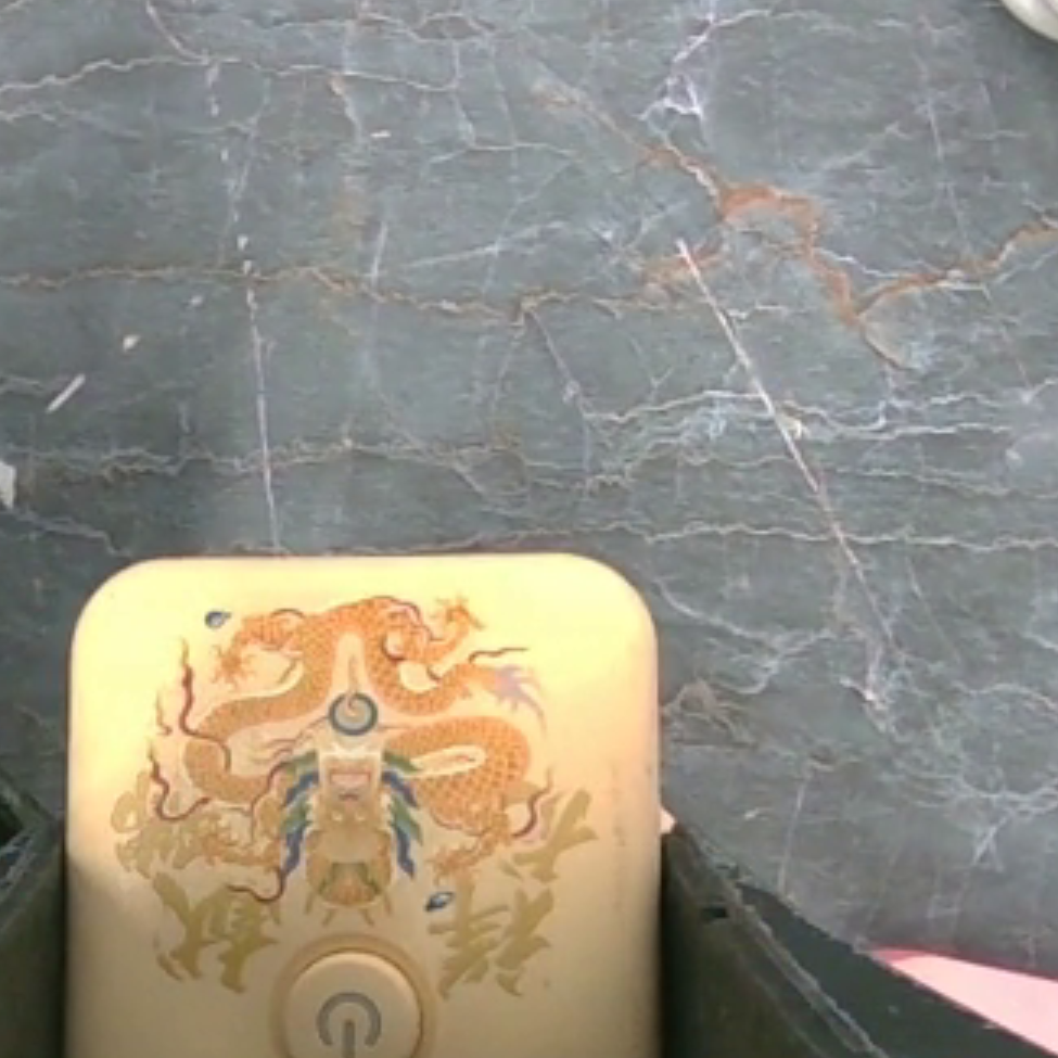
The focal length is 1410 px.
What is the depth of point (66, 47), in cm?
23.2
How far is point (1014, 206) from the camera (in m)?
0.23
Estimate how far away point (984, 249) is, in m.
0.23
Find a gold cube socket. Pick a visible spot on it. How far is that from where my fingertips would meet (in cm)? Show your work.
Where the fingertips would meet: at (368, 853), depth ≈ 15.0 cm
Gold cube socket: at (366, 721), depth ≈ 13.1 cm
Forward = object depth - fingertip depth = 13.1 - 15.0 = -1.9 cm
Right of the fingertips ≈ 0.0 cm
Down from the fingertips ≈ -1.4 cm
Total distance = √(forward² + right² + down²) = √((-1.9)² + 0.0² + (-1.4)²) = 2.4 cm
